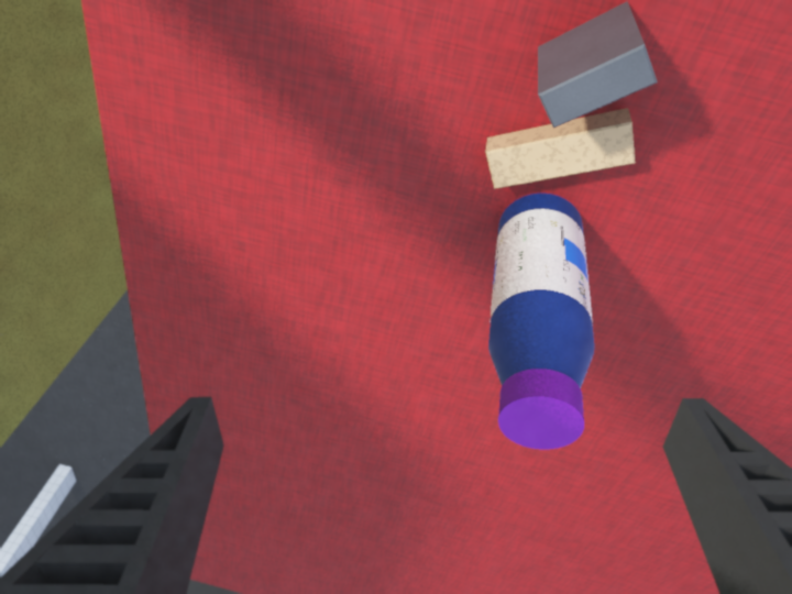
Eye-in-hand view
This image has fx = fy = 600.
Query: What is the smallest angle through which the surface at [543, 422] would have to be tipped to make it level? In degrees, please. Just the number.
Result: 0
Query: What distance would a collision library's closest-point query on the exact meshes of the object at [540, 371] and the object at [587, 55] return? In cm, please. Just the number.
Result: 6
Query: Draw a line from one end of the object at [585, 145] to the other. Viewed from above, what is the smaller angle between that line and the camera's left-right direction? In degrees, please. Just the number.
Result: 18
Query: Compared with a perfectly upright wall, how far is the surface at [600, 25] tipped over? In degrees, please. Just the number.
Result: 0
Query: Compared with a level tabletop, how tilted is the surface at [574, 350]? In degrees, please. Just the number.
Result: 72
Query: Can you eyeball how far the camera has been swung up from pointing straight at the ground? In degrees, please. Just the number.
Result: 42
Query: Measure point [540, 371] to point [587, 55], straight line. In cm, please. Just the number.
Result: 11
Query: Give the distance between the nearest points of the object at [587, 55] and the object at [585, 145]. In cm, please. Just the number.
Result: 2
